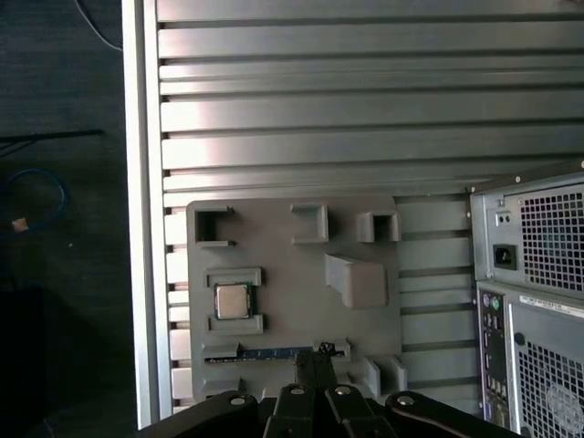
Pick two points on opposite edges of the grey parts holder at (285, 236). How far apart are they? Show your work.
Physical size ≈ 21.7 cm
Edge pixels: (189, 303), (397, 297)
Apparent size = √((397 - 189)² + (303 - 297)²) = 208 px
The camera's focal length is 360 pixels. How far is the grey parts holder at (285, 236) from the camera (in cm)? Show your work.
Distance = focal length · physical size / apparent size = 360 · 21.7 / 208 = 37.6 cm
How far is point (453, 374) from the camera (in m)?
0.388
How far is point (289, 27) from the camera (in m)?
0.391
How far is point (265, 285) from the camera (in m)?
0.374
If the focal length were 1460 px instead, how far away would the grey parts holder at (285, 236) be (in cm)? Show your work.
Distance = focal length · physical size / apparent size = 1460 · 21.7 / 208 = 152.3 cm
